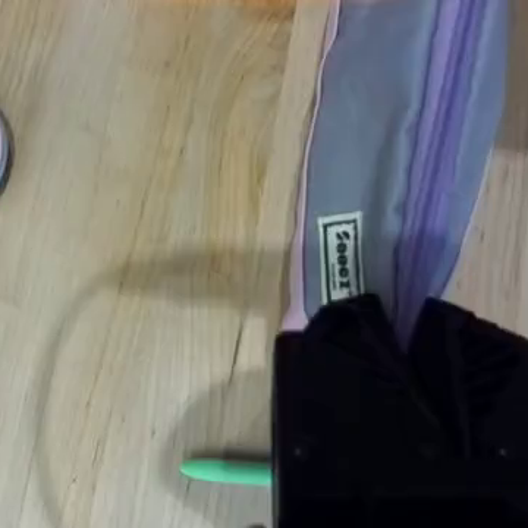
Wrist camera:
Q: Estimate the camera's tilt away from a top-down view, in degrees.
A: Approximately 9 degrees
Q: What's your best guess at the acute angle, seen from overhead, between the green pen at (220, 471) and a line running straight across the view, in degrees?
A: Approximately 4 degrees
